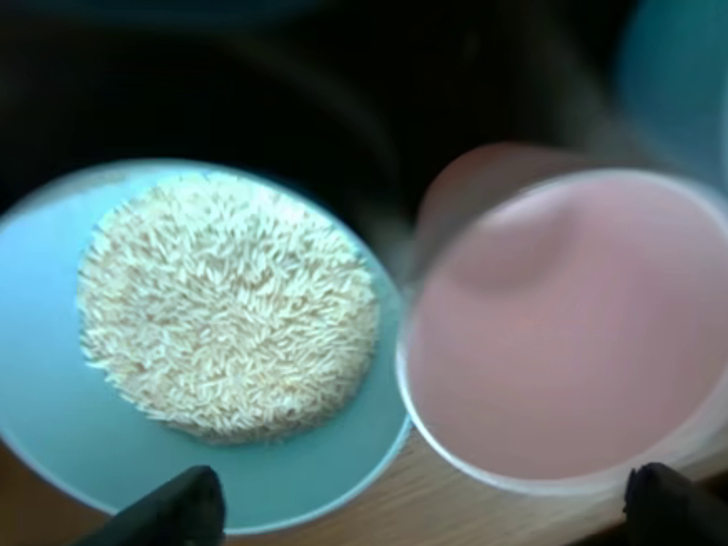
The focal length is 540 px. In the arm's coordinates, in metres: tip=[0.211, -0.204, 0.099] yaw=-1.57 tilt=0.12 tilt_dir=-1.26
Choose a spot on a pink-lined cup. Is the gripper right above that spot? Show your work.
Pink-lined cup: pixel (581, 336)
Where the gripper would land: (410, 404)
Offset right in the picture ≈ 0.051 m
Offset up in the picture ≈ -0.001 m
Picture right, in the arm's axes = (cos(yaw), sin(yaw)) = (cos(-1.57), sin(-1.57)) = (0.001, -1.000)
Picture up, in the arm's axes = (-sin(yaw), cos(yaw)) = (1.000, 0.001)
Move = offset right × picture right + offset up × picture up = 0.051 × (0.001, -1.000) + (-0.001) × (1.000, 0.001) = (-0.001, -0.051) m
New position = tip + move = (0.211, -0.204) + (-0.001, -0.051) = (0.210, -0.255) m
Distance to move = √((-0.001)² + (-0.051)²) = 0.051 m
Lined up (within 0.02 m)? 0.051 ≥ 0.02, so no
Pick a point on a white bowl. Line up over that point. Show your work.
White bowl: pixel (24, 401)
Where the gripper would land: (410, 404)
Offset right in the picture ≈ -0.115 m
Offset up in the picture ≈ -0.026 m
Picture right, in the arm's axes = (cos(yaw), sin(yaw)) = (cos(-1.57), sin(-1.57)) = (0.001, -1.000)
Picture up, in the arm's axes = (-sin(yaw), cos(yaw)) = (1.000, 0.001)
Move = offset right × picture right + offset up × picture up = -0.115 × (0.001, -1.000) + (-0.026) × (1.000, 0.001) = (-0.026, 0.115) m
New position = tip + move = (0.211, -0.204) + (-0.026, 0.115) = (0.185, -0.089) m
Distance to move = √((-0.026)² + 0.115²) = 0.118 m
Already lined up (within 0.02 m)? 0.118 ≥ 0.02, so no
